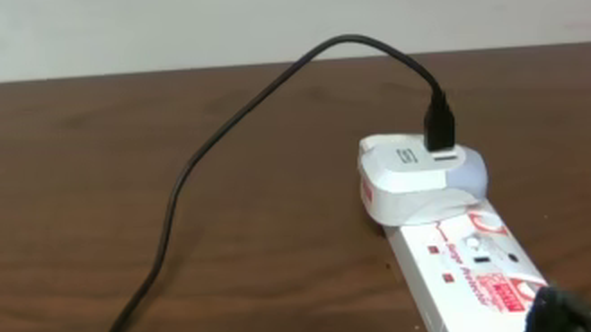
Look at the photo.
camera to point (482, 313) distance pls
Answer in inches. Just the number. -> 11.8
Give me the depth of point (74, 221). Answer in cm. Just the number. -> 39.7
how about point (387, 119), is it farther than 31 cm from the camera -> Yes.
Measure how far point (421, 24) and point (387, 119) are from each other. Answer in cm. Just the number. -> 16.2
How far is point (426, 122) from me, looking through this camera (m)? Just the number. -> 0.359
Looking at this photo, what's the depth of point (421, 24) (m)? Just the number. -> 0.629
